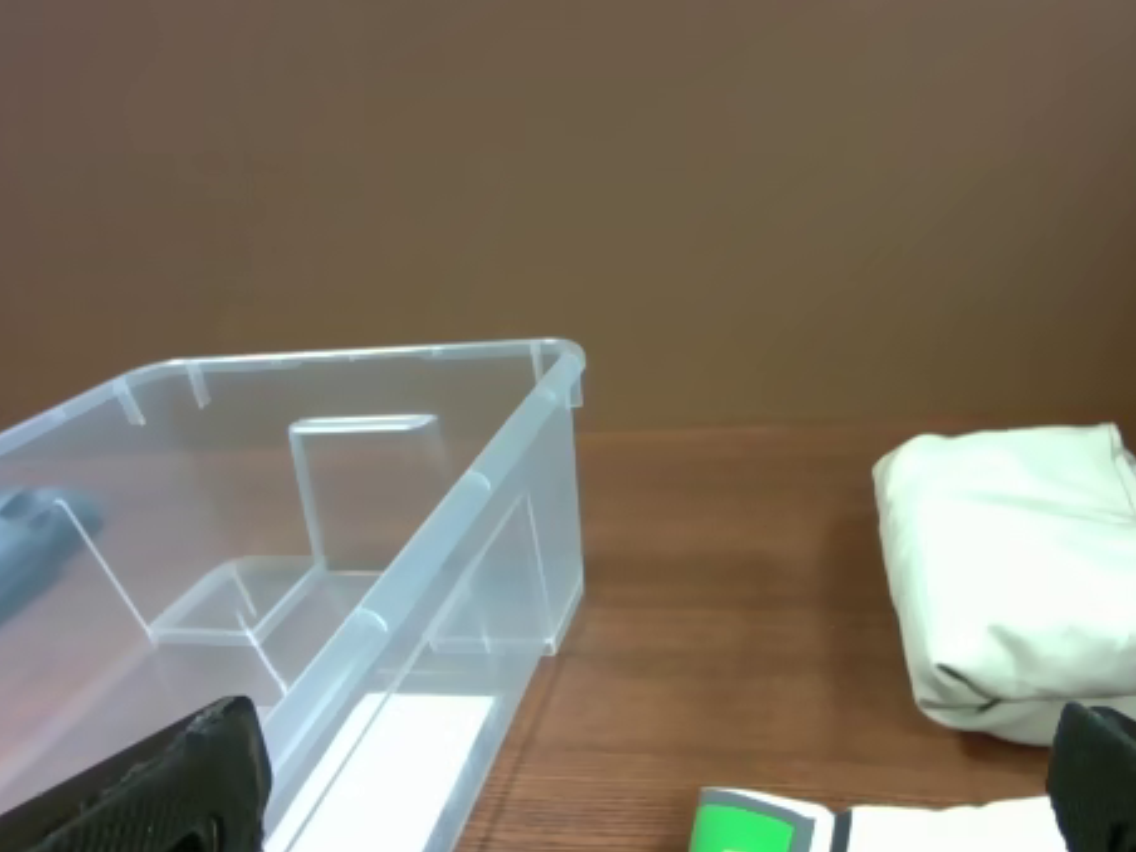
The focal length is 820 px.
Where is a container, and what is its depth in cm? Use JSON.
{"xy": [310, 506], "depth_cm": 48.5}
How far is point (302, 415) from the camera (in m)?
0.472
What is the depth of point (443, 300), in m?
0.603
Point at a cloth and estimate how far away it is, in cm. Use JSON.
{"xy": [1079, 596], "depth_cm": 30.6}
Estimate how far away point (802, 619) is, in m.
0.417
